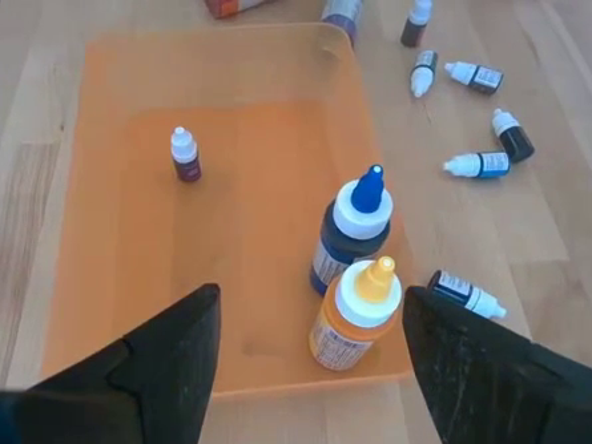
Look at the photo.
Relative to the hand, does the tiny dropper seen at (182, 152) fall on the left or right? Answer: Left
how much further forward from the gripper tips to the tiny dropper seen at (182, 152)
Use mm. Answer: 201 mm
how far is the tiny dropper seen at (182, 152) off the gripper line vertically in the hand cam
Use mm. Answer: Up: 7 mm
